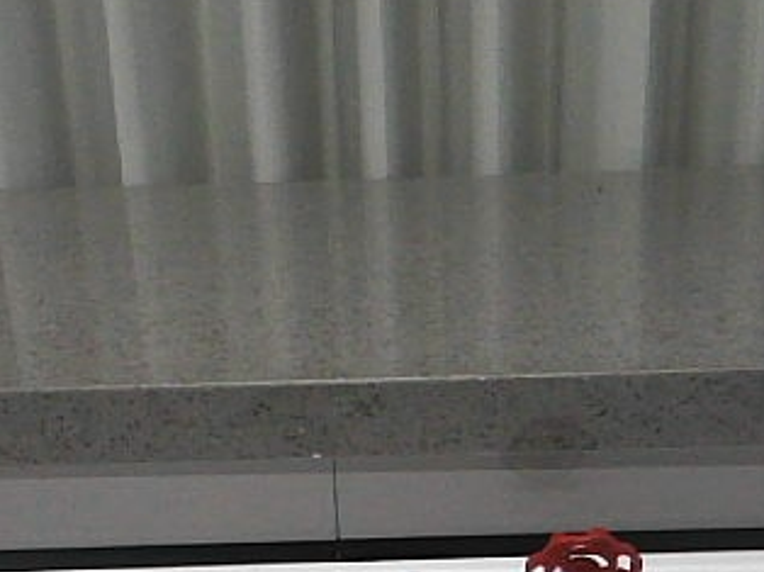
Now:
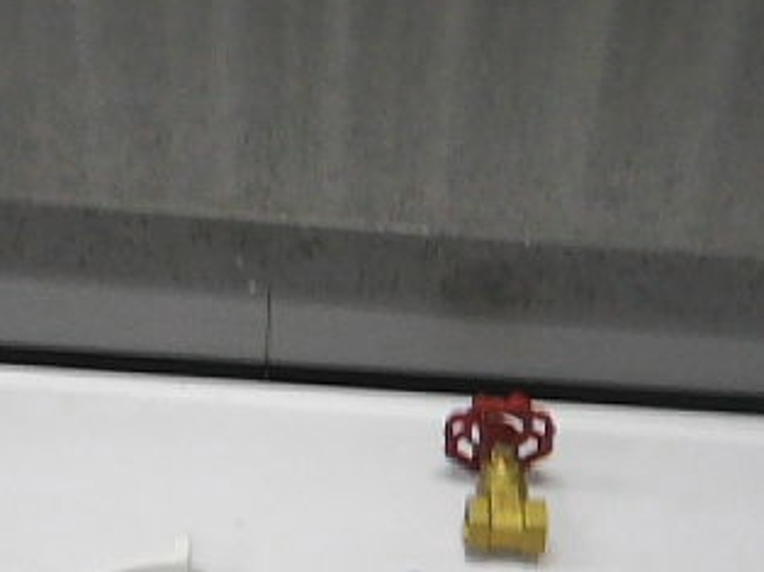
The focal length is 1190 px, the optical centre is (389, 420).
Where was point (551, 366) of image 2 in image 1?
[633, 516]
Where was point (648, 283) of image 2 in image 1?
[716, 409]
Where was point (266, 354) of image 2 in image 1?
[337, 533]
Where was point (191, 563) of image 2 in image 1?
out of view
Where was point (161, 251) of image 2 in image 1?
[224, 429]
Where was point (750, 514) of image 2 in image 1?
out of view
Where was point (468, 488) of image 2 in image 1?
out of view
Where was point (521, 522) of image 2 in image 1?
out of view
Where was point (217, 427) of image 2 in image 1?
out of view
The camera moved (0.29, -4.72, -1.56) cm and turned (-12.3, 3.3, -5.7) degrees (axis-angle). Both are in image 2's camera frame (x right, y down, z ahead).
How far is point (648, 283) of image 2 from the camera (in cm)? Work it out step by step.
Same point in image 1: (716, 409)
Lens distortion: small
Without the rotation = (716, 409) rotated by (12.3, -3.3, 5.7) degrees = (662, 181)
Parallax in y = 181 − 283 = -102 px
Pixels from centre = 181 − 420 = -239 px
Depth = (focal length × move down − pixels from centre × move ahead) ÷ parallax = (1190 × (-4.72) − (-239) × (-1.56)) ÷ (-102) = (-5616.8 − 372.84) ÷ (-102) = -5989.64 ÷ (-102) = 58.7 cm
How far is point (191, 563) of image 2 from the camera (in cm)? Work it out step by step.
Same point in image 1: out of view, so can't triangulate
Estimated depth ≈ 50.2 cm
